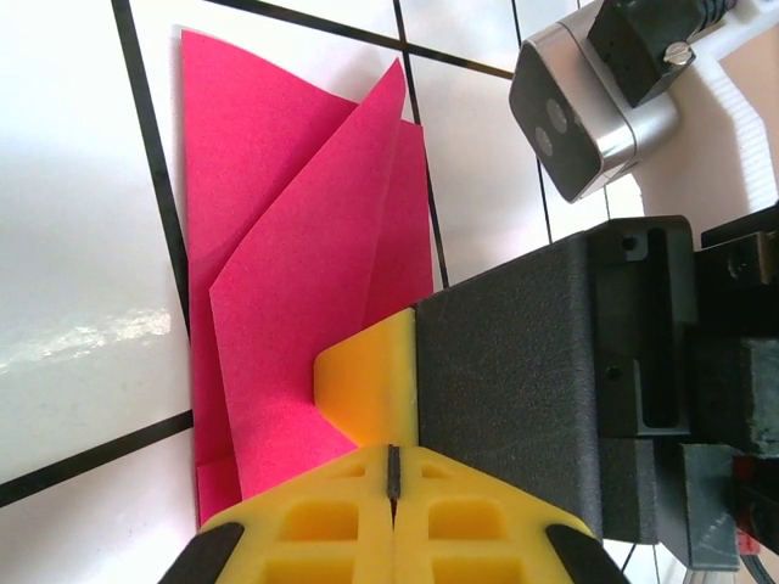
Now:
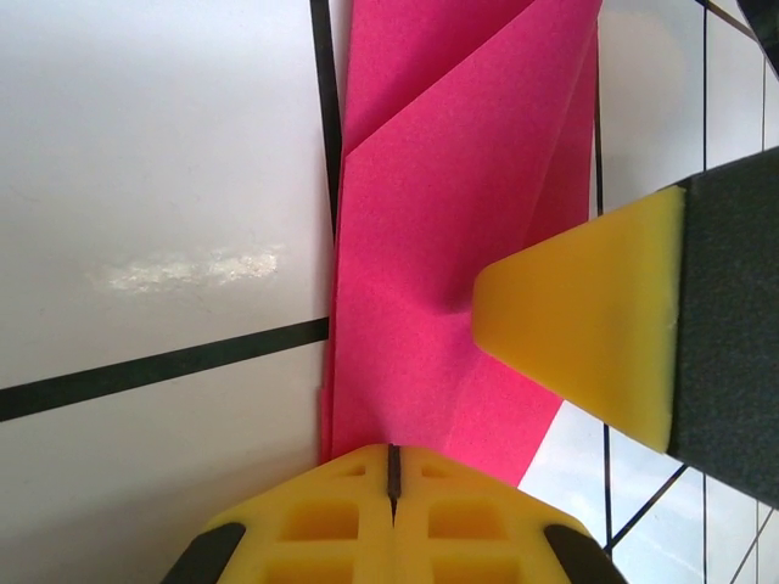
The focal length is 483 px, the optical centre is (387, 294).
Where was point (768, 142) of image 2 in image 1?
[611, 186]
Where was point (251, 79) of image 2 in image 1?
[108, 243]
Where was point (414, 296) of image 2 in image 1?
[267, 382]
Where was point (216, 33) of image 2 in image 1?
[75, 216]
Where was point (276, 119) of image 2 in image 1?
[133, 268]
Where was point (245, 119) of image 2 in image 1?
[106, 274]
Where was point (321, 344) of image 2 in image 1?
[189, 433]
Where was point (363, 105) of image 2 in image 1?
[206, 243]
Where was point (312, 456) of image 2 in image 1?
[188, 524]
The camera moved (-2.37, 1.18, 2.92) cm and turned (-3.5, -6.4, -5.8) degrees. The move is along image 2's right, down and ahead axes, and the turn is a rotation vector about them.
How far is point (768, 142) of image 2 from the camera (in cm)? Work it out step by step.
In image 1: (611, 186)
Lens distortion: small
Without the rotation = (611, 186) rotated by (3.5, 6.4, 5.8) degrees = (697, 175)
Parallax in x = 697 - 768 = -71 px
Pixels from centre = 697 - 387 = 310 px
Depth = (focal length * move right - pixels from centre * move ahead) / parallax = (483 * (-2.37) - 310 * 2.92) / (-71) = (-1144.71 - 905.2) / (-71) = -2049.91 / (-71) = 28.9 cm
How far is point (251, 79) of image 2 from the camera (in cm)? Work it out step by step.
In image 1: (108, 243)
Lens distortion: small
Without the rotation = (108, 243) rotated by (3.5, 6.4, 5.8) degrees = (181, 192)
Parallax in y = 192 - 79 = 113 px
Pixels from centre = 192 - 294 = -102 px
Depth = (focal length * move down - pixels from centre * move ahead) / parallax = (483 * 1.18 - (-102) * 2.92) / 113 = (569.94 - (-297.84)) / 113 = 867.78 / 113 = 7.7 cm
